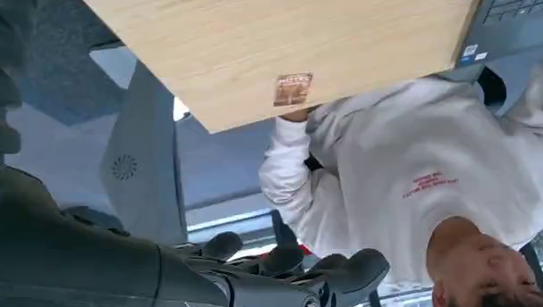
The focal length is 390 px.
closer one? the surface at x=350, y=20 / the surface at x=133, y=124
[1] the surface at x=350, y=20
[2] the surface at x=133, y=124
[1] the surface at x=350, y=20
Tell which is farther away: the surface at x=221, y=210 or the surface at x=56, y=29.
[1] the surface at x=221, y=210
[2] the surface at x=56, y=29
[1] the surface at x=221, y=210
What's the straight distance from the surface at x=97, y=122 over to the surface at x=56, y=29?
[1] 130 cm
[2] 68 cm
[2] 68 cm
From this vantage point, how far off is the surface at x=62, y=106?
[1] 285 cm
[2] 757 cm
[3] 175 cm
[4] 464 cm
[3] 175 cm
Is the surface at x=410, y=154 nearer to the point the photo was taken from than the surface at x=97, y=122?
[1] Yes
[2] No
[1] Yes
